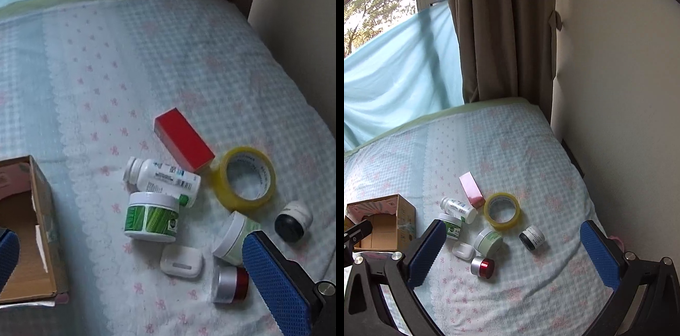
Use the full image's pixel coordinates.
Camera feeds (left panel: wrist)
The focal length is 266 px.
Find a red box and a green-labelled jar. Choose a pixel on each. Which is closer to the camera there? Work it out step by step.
Red box: at (183, 145), depth ≈ 38.1 cm
Green-labelled jar: at (152, 223), depth ≈ 30.7 cm
Depths: 30.7 < 38.1
Closer: green-labelled jar
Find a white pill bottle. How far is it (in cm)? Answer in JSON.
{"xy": [162, 181], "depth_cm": 35.0}
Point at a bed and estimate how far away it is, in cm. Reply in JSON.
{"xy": [89, 87], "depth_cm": 46.1}
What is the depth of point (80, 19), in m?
0.542
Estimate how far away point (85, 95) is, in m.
0.452
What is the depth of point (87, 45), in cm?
50.7
